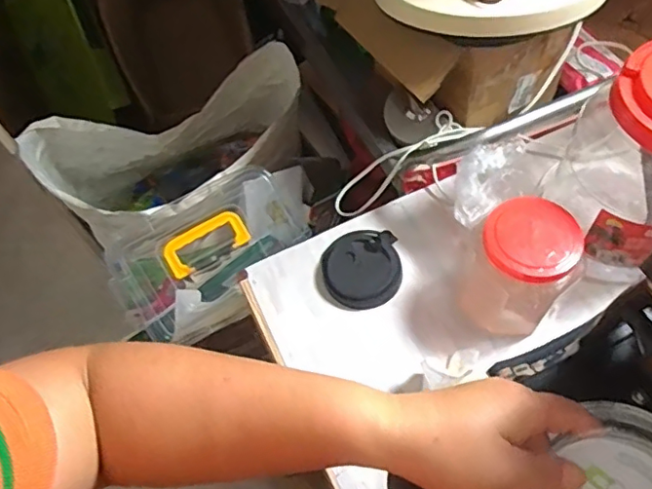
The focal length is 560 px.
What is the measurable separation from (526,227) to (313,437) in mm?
320

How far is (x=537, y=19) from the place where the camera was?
57.1cm

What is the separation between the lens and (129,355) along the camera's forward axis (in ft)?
1.153

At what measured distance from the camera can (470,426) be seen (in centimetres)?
29.7

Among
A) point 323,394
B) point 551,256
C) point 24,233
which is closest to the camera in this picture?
point 323,394

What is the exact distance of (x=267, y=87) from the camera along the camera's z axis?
3.267 ft

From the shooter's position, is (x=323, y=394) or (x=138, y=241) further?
(x=138, y=241)

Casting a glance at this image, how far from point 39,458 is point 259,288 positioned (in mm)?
380

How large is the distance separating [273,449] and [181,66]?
0.901 m

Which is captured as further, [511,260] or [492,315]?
[492,315]

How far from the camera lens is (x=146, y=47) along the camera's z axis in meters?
1.030

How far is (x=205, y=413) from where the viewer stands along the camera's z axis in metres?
0.328

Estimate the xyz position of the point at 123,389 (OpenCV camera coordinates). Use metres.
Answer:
(-0.122, 0.087, 0.335)

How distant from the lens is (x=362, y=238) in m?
0.655

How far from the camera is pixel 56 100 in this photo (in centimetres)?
109.3

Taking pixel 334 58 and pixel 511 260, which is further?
pixel 334 58

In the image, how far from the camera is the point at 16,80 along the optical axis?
3.655 ft

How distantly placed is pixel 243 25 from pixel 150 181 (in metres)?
0.380

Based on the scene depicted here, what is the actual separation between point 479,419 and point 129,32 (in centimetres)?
95.6

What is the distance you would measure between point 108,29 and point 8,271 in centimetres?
101.4

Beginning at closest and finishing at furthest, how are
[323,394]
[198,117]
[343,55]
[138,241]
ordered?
[323,394] < [138,241] < [198,117] < [343,55]

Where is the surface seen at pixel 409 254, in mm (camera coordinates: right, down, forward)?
(99, 12, 657)

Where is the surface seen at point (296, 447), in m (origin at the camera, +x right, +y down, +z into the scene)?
(-0.017, 0.117, 0.322)
